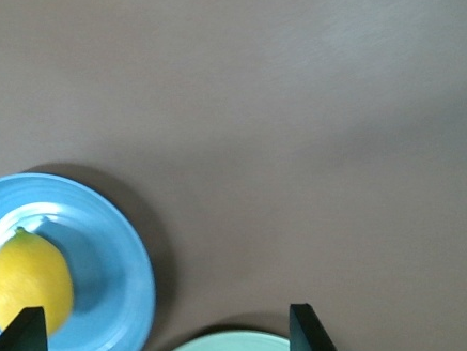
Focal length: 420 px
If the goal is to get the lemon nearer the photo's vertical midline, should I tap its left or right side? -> left
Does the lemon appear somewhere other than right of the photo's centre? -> yes
